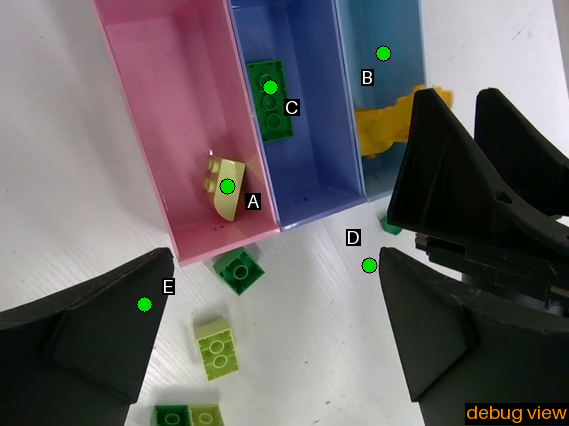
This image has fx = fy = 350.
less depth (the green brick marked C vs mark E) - Mark E
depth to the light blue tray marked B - 12.0 in
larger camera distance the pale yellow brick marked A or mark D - Mark D
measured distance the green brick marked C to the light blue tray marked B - 4.2 in
